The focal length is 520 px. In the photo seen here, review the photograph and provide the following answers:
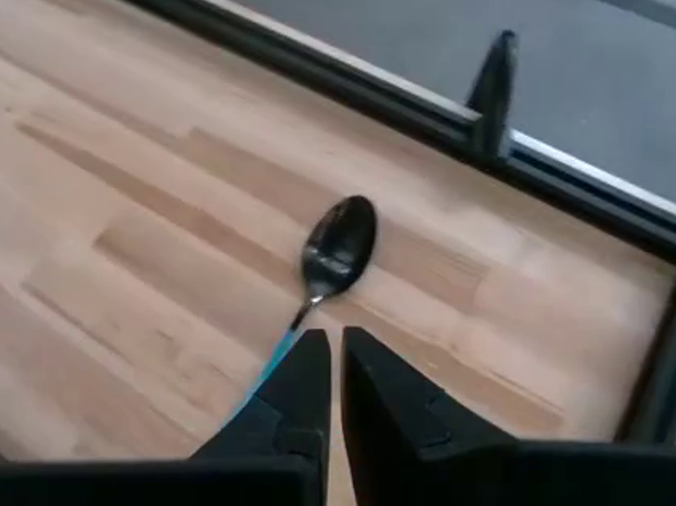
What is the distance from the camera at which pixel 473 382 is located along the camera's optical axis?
0.32m

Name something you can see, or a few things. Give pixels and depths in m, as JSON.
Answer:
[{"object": "spoon", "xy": [333, 249], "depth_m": 0.322}]

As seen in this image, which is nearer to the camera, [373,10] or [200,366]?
[200,366]

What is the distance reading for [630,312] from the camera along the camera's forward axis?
1.113ft

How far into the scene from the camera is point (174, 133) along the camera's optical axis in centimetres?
36.8

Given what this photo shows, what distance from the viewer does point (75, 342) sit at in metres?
0.31

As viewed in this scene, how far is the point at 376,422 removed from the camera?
0.07 metres

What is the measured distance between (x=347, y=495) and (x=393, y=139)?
0.24 meters

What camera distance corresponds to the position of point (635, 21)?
1278 mm

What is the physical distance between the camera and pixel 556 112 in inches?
44.88

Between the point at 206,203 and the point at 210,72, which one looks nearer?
the point at 206,203

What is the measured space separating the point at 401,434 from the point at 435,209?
30.5 centimetres

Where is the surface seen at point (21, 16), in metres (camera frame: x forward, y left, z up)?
(0.401, 0.263, 0.197)

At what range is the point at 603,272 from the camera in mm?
348

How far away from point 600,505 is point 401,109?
0.36m

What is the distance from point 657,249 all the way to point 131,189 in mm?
350

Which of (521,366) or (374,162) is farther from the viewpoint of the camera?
(374,162)

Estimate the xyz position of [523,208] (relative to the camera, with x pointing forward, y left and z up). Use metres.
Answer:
(0.361, -0.123, 0.030)
